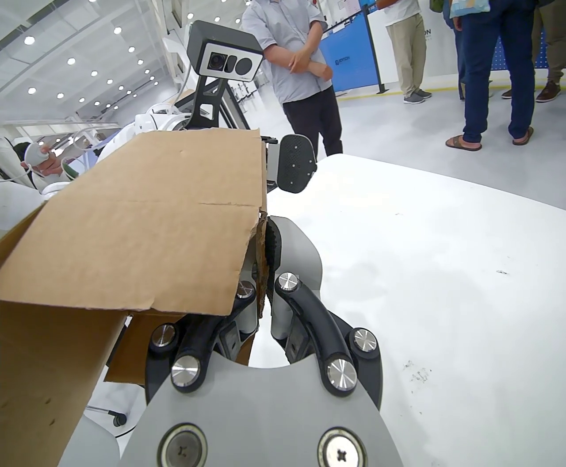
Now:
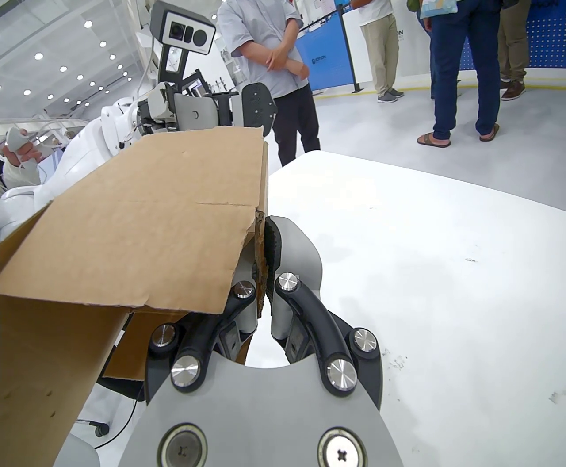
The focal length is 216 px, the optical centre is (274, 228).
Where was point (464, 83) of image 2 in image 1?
[496, 84]
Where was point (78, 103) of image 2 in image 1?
[108, 106]
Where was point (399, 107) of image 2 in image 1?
[427, 108]
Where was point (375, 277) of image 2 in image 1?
[397, 285]
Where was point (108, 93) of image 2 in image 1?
[135, 96]
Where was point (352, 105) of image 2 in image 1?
[377, 106]
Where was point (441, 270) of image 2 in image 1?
[468, 281]
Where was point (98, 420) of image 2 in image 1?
[116, 410]
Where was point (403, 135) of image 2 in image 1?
[430, 138]
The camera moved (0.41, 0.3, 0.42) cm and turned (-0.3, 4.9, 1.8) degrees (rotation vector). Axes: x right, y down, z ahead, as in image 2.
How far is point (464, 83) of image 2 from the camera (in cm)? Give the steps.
Match in image 1: (496, 84)
Lens distortion: too large to triangulate
Estimated depth: about 200.9 cm
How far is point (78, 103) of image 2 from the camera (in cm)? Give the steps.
Match in image 1: (108, 106)
Lens distortion: too large to triangulate
Estimated depth: about 476.7 cm
